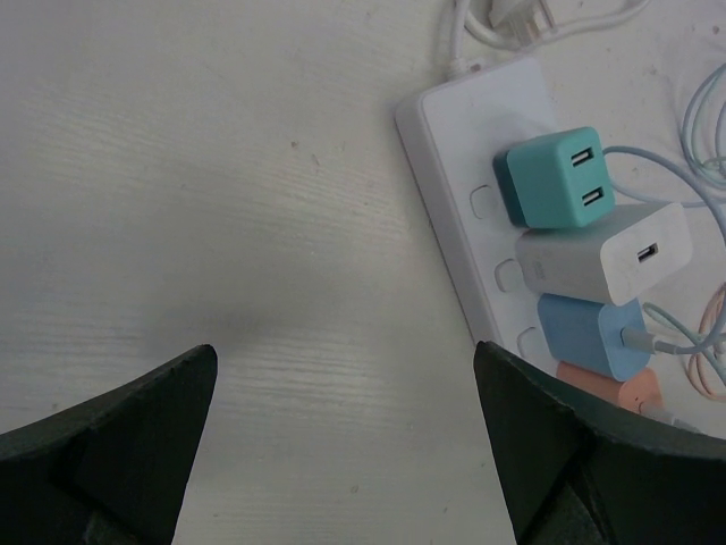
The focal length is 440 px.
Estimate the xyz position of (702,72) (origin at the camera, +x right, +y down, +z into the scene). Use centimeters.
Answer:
(24.1, -14.8, 31.7)

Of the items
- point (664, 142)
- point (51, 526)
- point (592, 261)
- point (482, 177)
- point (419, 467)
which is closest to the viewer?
point (51, 526)

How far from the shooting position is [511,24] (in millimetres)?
254

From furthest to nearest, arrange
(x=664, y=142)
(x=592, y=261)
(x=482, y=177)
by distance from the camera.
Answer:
(x=664, y=142) > (x=482, y=177) > (x=592, y=261)

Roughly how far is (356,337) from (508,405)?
5.15 inches

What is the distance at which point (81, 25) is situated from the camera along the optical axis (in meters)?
0.18

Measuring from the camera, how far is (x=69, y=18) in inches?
7.07

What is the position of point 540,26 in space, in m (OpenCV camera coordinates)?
(0.100, -0.147, 0.258)

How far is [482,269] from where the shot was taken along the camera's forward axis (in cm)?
23.4

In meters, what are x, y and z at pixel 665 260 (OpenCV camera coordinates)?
(0.133, -0.007, 0.197)

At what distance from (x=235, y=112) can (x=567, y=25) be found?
21.1 centimetres

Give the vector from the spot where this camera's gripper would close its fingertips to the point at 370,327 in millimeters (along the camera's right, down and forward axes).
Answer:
(8, 3, 93)

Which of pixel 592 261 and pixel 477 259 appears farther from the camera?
pixel 477 259

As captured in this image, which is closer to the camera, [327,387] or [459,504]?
[327,387]

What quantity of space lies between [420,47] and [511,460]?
210 millimetres

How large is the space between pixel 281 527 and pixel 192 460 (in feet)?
0.44

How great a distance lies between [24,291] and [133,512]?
136 millimetres

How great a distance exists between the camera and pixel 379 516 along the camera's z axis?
0.838 ft

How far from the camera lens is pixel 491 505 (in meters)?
0.28

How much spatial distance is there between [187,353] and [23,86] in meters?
0.14

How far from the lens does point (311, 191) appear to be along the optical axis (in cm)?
22.2

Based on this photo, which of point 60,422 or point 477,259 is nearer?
point 60,422

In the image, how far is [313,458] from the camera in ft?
0.78

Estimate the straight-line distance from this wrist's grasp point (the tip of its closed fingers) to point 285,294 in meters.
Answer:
0.08

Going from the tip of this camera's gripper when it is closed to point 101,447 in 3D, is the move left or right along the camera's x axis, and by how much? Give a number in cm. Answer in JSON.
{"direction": "left", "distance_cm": 4.3}

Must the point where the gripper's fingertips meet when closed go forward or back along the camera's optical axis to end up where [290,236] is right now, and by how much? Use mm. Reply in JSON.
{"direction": "forward", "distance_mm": 72}

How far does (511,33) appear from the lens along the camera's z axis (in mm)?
255
